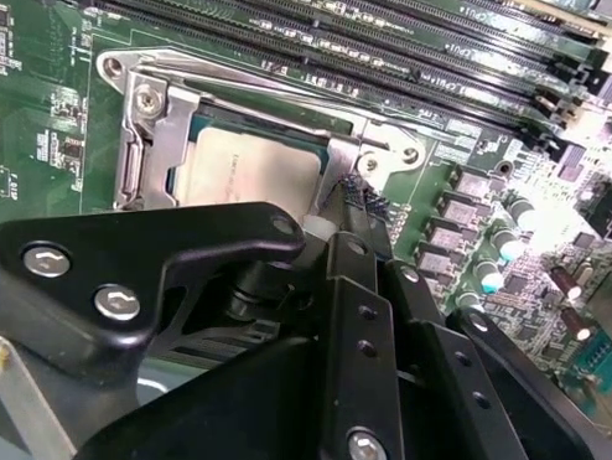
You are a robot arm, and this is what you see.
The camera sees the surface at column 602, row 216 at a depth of 16.4 cm.
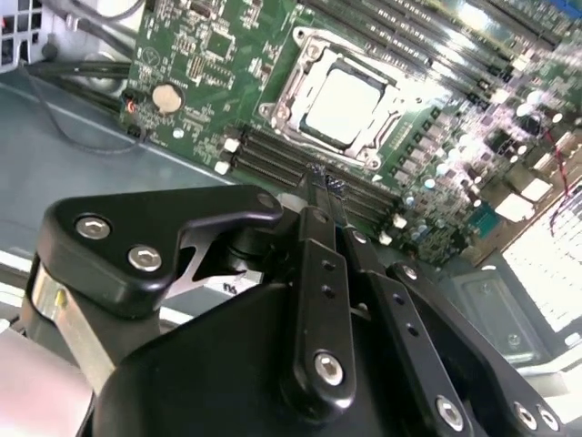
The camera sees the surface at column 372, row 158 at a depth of 27.9 cm.
